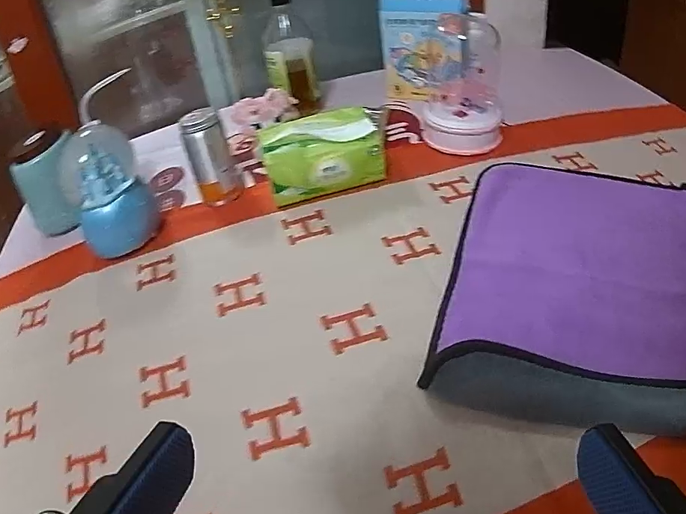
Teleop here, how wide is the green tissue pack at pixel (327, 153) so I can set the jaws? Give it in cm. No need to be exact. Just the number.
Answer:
13
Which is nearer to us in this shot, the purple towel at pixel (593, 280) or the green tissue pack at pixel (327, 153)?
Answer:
purple towel
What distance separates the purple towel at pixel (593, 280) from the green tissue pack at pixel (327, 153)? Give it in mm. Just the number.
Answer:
305
